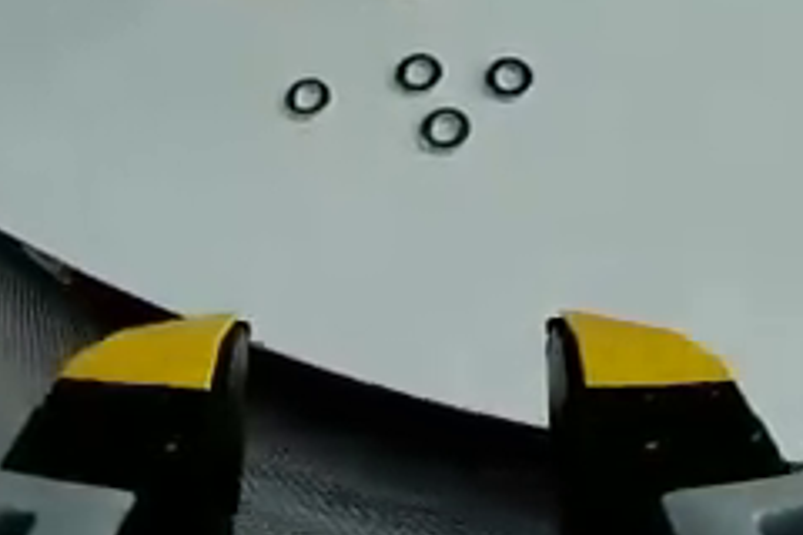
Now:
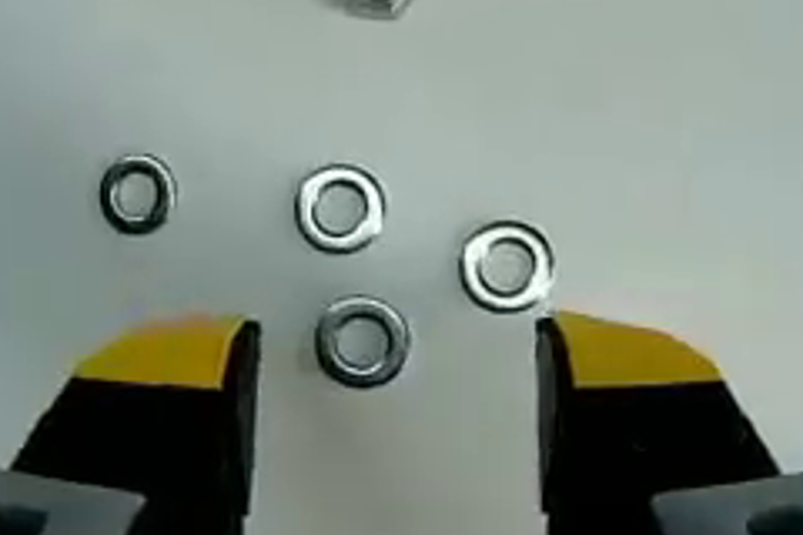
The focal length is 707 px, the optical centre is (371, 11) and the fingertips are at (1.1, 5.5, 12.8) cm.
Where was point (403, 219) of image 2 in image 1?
[457, 68]
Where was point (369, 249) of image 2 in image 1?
[440, 85]
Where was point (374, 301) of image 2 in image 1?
[445, 108]
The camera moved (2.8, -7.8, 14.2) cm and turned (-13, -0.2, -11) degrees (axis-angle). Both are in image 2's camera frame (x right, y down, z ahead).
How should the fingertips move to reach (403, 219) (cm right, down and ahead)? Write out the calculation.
Same point in image 1: (457, 68)
Lens distortion: small
Without the rotation = (457, 68) rotated by (13, 0.2, 11) degrees = (463, -76)
Disparity in y = -76 - 219 = -295 px
Pixels from centre = -76 - 11 = -87 px
Depth = (focal length * move down - pixels from centre * move ahead) / disparity = (707 * (-7.8) - (-87) * 14.2) / (-295) = (-5514.6 - (-1235.4)) / (-295) = -4279.2 / (-295) = 14.5 cm
Right of the camera = (x - centre x) * depth / focal length = (403 - 371) * 14.5 / 707 = 0.7 cm
Down from the camera = (y - centre y) * depth / focal length = (219 - 11) * 14.5 / 707 = 4.3 cm
From the fingertips = (right, down, depth) - fingertips = (0.7, 4.3, 14.5) - (1.1, 5.5, 12.8) = (-0.4, -1.2, 1.7) cm
Would the fingertips close on that exact spot? no
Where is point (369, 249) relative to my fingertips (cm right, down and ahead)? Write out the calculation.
Same point in image 1: (440, 85)
Lens distortion: small
Without the rotation = (440, 85) rotated by (13, 0.2, 11) degrees = (443, -63)
Disparity in y = -63 - 249 = -312 px
Pixels from centre = -63 - 11 = -74 px
Depth = (focal length * move down - pixels from centre * move ahead) / disparity = (707 * (-7.8) - (-74) * 14.2) / (-312) = (-5514.6 - (-1050.8)) / (-312) = -4463.8 / (-312) = 14.3 cm
Right of the camera ~ 0.0 cm
Down from the camera ~ 5.0 cm
From the fingertips = (right, down, depth) - fingertips = (0.0, 5.0, 14.3) - (1.1, 5.5, 12.8) = (-1.1, -0.5, 1.5) cm
Would the fingertips close on that exact spot? no
